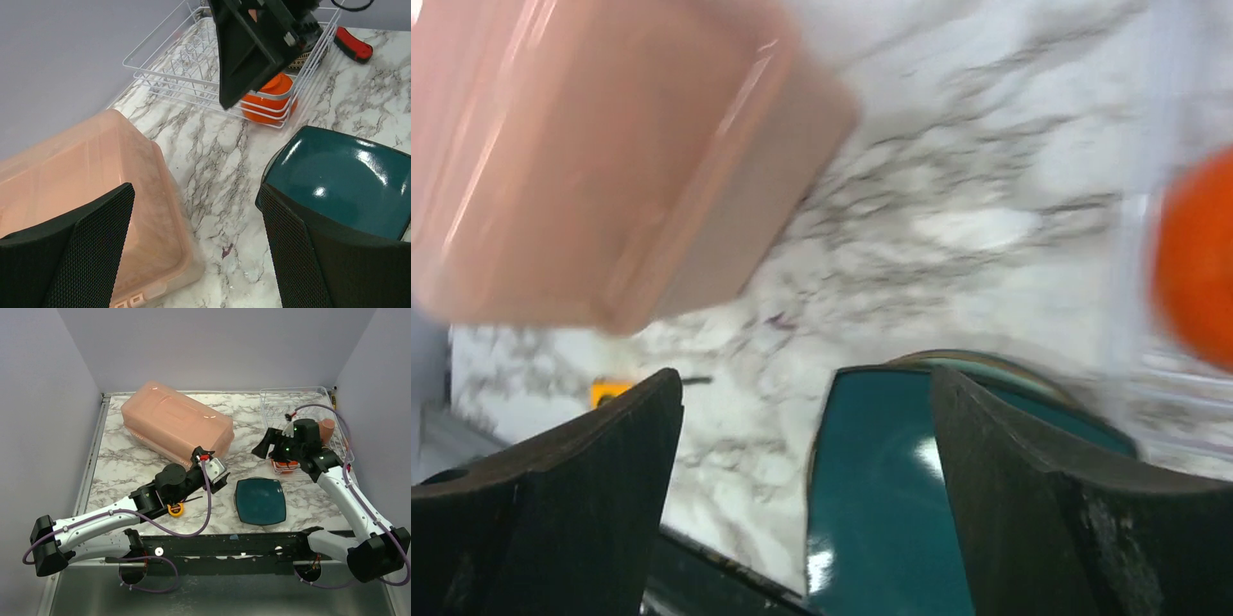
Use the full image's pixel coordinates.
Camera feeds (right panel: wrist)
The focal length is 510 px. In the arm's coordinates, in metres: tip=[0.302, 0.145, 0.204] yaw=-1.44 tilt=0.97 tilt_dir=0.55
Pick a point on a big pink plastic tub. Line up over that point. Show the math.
Big pink plastic tub: at (602, 142)
Where the gripper would land: (971, 336)
Offset right in the image ≈ -0.111 m
Offset up in the image ≈ 0.092 m
Image right, in the arm's axes = (cos(yaw), sin(yaw)) = (cos(-1.44), sin(-1.44)) = (0.130, -0.991)
Image up, in the arm's axes = (-sin(yaw), cos(yaw)) = (0.991, 0.130)
Move = offset right × image right + offset up × image up = -0.111 × (0.130, -0.991) + 0.092 × (0.991, 0.130) = (0.077, 0.122) m
Goal = tip + move = (0.302, 0.145) + (0.077, 0.122) = (0.379, 0.267) m
Distance to move = √(0.077² + 0.122²) = 0.144 m
Lined up to begin with (within 0.02 m)? 0.144 ≥ 0.02, so no
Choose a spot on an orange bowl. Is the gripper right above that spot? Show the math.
Orange bowl: at (1198, 255)
Where the gripper would land: (971, 336)
Offset right in the image ≈ 0.108 m
Offset up in the image ≈ 0.038 m
Image right, in the arm's axes = (cos(yaw), sin(yaw)) = (cos(-1.44), sin(-1.44)) = (0.130, -0.991)
Image up, in the arm's axes = (-sin(yaw), cos(yaw)) = (0.991, 0.130)
Move = offset right × image right + offset up × image up = 0.108 × (0.130, -0.991) + 0.038 × (0.991, 0.130) = (0.052, -0.102) m
Goal = tip + move = (0.302, 0.145) + (0.052, -0.102) = (0.354, 0.043) m
Distance to move = √(0.052² + (-0.102)²) = 0.114 m
Lined up (within 0.02 m)? 0.114 ≥ 0.02, so no
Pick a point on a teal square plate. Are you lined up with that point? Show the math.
Teal square plate: at (925, 488)
Where the gripper would land: (971, 336)
Offset right in the image ≈ -0.020 m
Offset up in the image ≈ -0.089 m
Image right, in the arm's axes = (cos(yaw), sin(yaw)) = (cos(-1.44), sin(-1.44)) = (0.130, -0.991)
Image up, in the arm's axes = (-sin(yaw), cos(yaw)) = (0.991, 0.130)
Move = offset right × image right + offset up × image up = -0.020 × (0.130, -0.991) + (-0.089) × (0.991, 0.130) = (-0.091, 0.008) m
Goal = tip + move = (0.302, 0.145) + (-0.091, 0.008) = (0.211, 0.153) m
Distance to move = √((-0.091)² + 0.008²) = 0.091 m
Lined up (within 0.02 m)? 0.091 ≥ 0.02, so no
